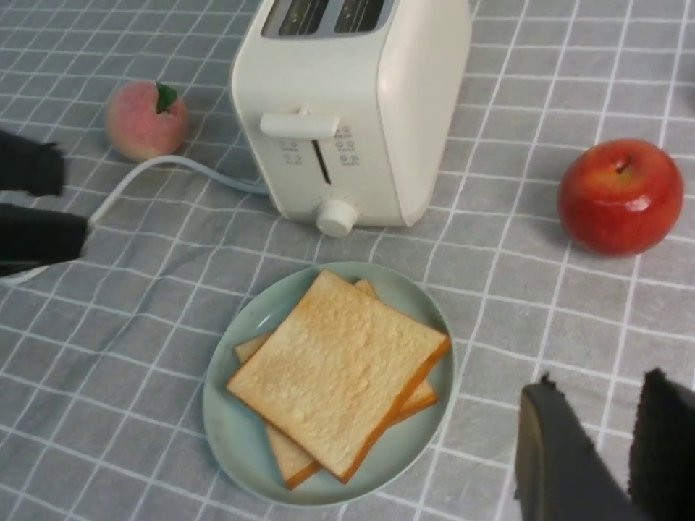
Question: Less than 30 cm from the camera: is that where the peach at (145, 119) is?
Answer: no

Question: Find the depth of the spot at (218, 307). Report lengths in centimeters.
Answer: 55.1 cm

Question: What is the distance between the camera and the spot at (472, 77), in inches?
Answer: 24.8 in

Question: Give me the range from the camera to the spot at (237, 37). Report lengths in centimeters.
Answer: 76.6 cm

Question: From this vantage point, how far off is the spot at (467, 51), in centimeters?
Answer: 59.8 cm

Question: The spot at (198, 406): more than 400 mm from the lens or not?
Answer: yes

